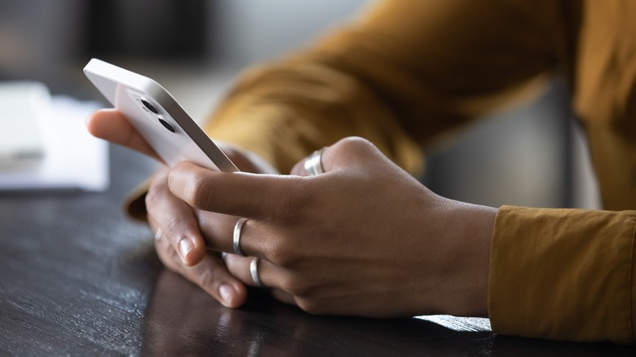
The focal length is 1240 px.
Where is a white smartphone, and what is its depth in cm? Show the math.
Location: (157, 117)
Opposite edges: (89, 62), (234, 171)
Size in pixels = sqrt((234 - 89)**2 + (171 - 62)**2) = 181 px
Physical size ~ 9.6 cm
Depth = focal length * physical size / size in pixels = 1240 * 9.6 / 181 = 65.8 cm
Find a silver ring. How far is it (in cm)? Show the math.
Location: (238, 237)
Opposite edges: (238, 255), (239, 219)
Size in pixels = sqrt((239 - 238)**2 + (255 - 219)**2) = 36 px
Physical size ~ 1.9 cm
Depth = focal length * physical size / size in pixels = 1240 * 1.9 / 36 = 65.4 cm
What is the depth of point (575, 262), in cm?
63.8
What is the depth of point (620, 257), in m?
0.64
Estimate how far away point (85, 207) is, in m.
0.90
